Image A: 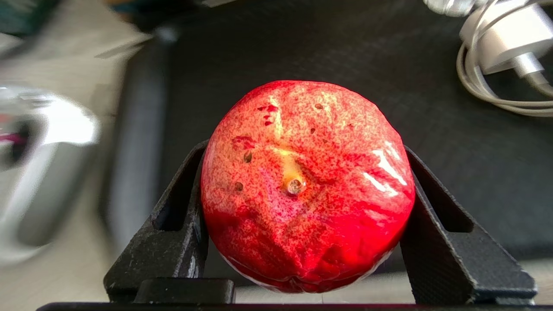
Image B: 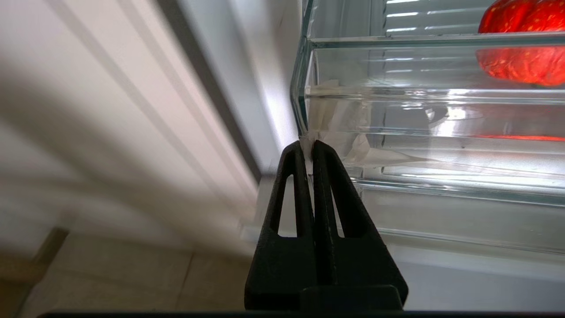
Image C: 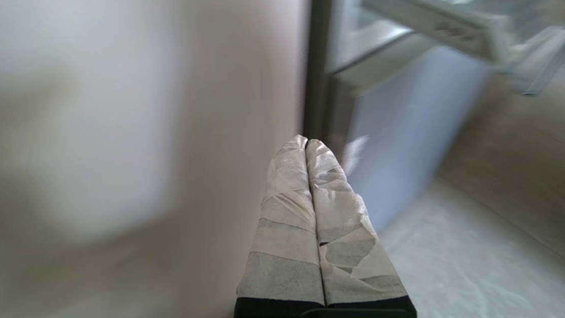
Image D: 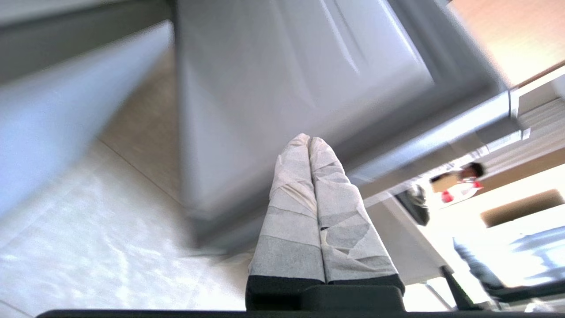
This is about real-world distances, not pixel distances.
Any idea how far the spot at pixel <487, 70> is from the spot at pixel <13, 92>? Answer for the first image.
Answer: Measured in 3D, the distance from the spot at pixel <487, 70> to the spot at pixel <13, 92> is 49 cm.
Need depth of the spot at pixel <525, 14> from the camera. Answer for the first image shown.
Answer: The spot at pixel <525, 14> lies at roughly 22 cm from the camera.
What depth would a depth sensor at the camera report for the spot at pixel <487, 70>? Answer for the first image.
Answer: From the lens, the spot at pixel <487, 70> is about 24 cm away.
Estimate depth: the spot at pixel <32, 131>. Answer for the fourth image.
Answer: The range from the camera to the spot at pixel <32, 131> is 43 cm.
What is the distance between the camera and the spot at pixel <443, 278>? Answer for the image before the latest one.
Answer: The picture puts the spot at pixel <443, 278> at a depth of 107 cm.
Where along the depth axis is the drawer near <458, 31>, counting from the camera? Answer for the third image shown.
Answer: The distance from the camera to the drawer near <458, 31> comes out to 40 cm.
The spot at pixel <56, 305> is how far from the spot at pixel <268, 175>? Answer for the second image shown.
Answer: A string stretched from the spot at pixel <268, 175> to the spot at pixel <56, 305> would measure 122 cm.
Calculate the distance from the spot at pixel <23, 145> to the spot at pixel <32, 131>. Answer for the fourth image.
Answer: The estimated distance from the spot at pixel <32, 131> to the spot at pixel <23, 145> is 3 cm.
